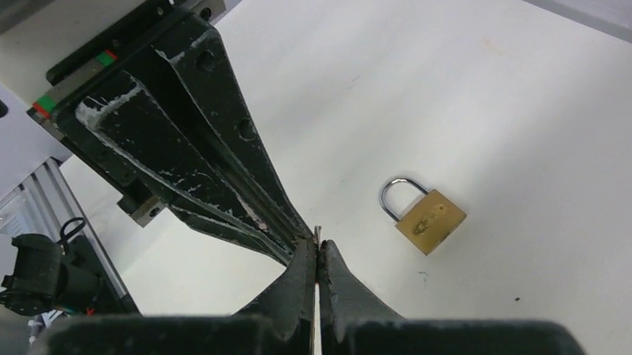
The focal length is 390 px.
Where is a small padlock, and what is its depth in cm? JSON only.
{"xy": [436, 216], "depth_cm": 45.3}
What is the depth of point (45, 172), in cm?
71.0
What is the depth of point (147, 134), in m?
0.132
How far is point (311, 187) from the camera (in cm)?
53.1
